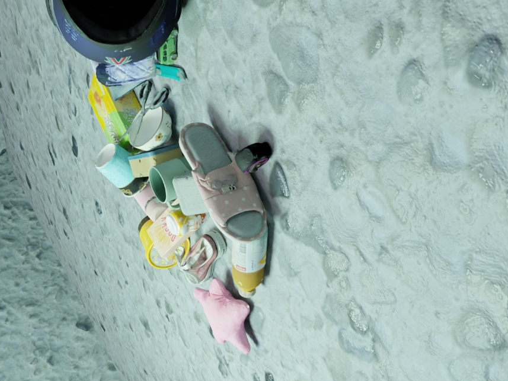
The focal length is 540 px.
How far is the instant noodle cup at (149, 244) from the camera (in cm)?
143.5
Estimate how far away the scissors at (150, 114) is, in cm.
125.1
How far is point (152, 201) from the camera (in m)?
1.393
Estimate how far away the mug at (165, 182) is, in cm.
120.7
